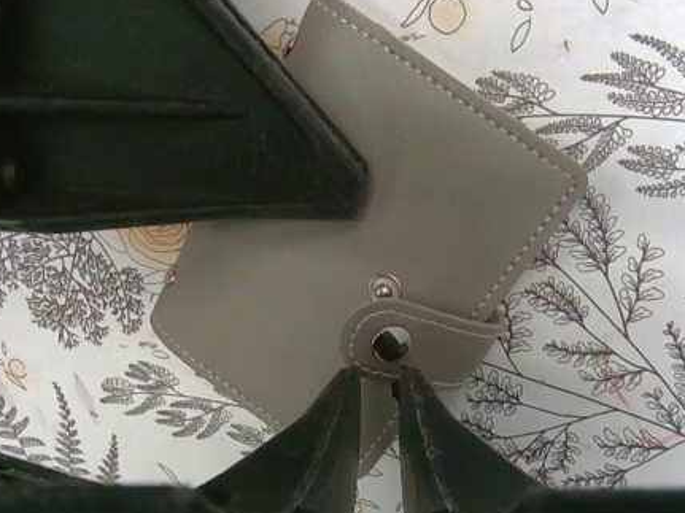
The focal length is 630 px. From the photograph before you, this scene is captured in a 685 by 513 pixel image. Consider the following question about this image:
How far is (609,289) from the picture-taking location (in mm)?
156

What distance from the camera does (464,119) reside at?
14.9cm

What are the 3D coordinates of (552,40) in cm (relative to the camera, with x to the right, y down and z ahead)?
(5.0, -5.2, 14.9)

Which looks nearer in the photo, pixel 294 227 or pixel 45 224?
pixel 45 224

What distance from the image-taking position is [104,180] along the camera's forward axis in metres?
0.13

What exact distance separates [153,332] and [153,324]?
0.01 m

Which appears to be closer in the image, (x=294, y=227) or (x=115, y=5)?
(x=115, y=5)

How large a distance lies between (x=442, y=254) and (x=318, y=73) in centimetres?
5.3

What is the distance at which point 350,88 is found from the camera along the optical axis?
0.503 ft

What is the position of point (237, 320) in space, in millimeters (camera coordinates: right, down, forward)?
(-29, 18, 177)

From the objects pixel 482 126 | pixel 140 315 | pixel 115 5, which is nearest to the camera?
pixel 115 5

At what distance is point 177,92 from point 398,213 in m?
0.06

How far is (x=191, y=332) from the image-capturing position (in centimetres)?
18.5

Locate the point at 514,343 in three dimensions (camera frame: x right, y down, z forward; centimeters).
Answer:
(4.7, 2.4, 16.7)

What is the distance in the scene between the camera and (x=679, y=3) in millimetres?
139

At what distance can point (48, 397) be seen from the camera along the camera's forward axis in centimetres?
22.6

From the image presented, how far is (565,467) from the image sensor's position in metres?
0.17

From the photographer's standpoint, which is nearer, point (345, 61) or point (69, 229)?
point (69, 229)

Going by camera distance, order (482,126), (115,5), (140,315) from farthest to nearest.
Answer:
(140,315)
(482,126)
(115,5)

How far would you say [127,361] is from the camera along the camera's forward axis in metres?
0.21

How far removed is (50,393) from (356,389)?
0.14m

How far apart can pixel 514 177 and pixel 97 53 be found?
0.302ft

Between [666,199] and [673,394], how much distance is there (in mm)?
52
